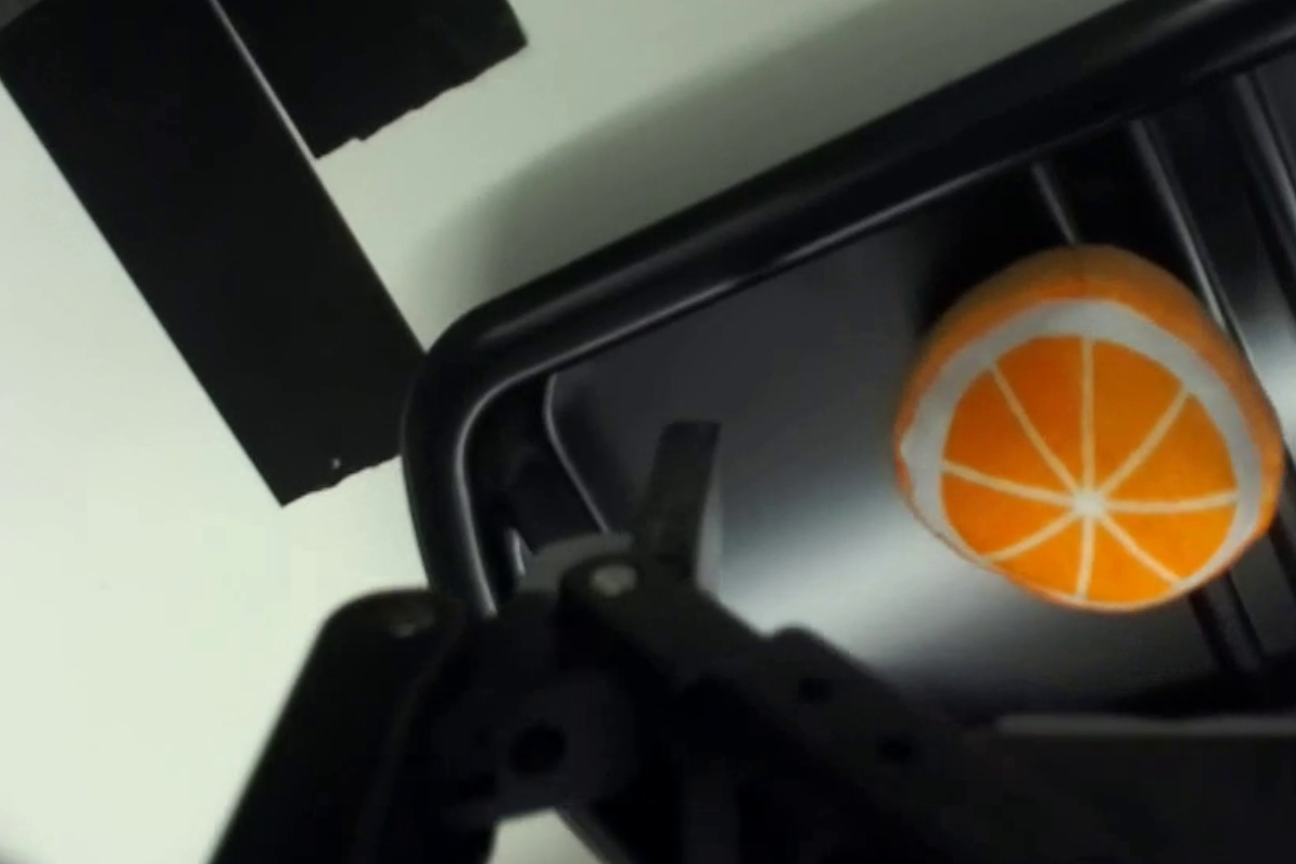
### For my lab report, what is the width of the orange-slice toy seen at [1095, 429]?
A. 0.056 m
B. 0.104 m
A

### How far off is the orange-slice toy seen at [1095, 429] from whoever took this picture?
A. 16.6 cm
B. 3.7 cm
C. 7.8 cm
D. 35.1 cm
A

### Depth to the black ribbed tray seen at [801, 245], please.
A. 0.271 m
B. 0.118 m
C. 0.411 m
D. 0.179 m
D

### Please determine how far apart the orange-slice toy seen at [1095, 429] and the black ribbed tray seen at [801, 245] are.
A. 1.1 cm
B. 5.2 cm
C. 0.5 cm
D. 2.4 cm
B

